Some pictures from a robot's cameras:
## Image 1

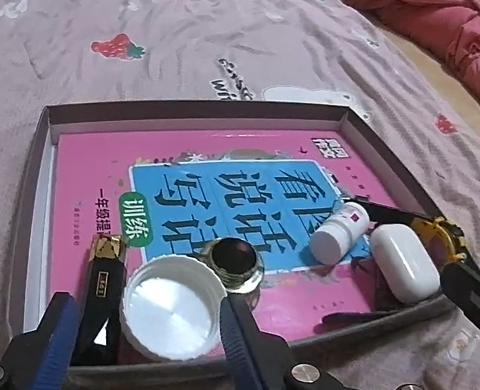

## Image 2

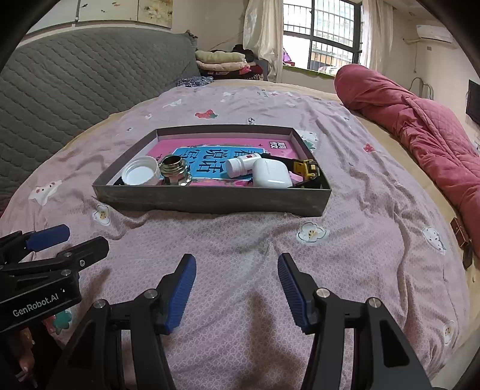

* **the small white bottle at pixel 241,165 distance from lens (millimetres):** 234
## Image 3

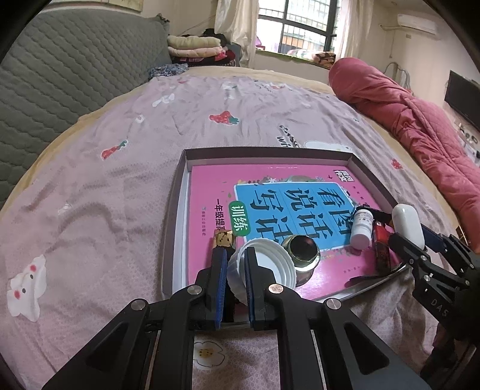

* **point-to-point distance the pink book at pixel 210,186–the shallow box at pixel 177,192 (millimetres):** 50
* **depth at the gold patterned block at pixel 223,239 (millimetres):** 160
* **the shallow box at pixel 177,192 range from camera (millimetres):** 203
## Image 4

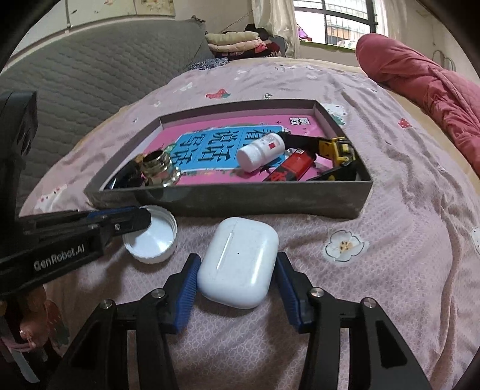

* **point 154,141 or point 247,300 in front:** point 247,300
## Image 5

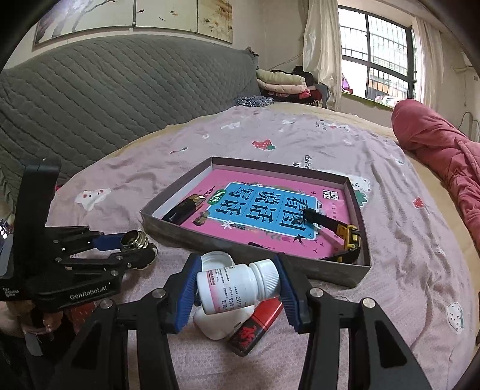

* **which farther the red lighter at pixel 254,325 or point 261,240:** point 261,240
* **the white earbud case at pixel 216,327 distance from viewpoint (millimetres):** 144
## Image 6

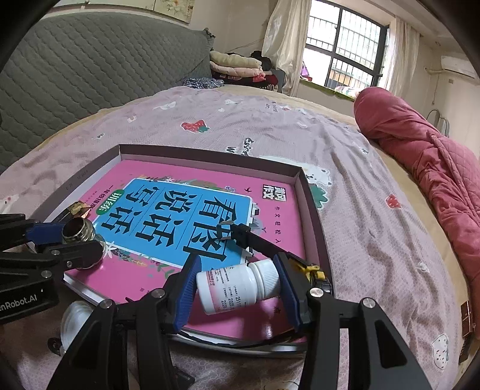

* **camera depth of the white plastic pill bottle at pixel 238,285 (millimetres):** 93
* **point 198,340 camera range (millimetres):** 81
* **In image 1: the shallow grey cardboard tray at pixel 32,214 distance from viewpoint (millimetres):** 205
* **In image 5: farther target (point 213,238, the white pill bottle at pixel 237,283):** point 213,238
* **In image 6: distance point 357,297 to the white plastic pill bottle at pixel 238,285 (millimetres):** 130
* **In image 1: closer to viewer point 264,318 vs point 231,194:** point 264,318
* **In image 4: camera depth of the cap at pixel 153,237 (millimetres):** 145
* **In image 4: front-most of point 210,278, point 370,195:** point 210,278
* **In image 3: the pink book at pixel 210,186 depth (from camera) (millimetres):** 240
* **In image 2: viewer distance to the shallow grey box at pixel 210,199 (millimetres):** 193
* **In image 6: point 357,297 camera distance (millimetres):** 136
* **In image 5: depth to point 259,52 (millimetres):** 1904
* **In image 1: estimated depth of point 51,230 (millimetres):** 217
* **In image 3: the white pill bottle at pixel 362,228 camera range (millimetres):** 172
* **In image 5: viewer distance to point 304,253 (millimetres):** 210
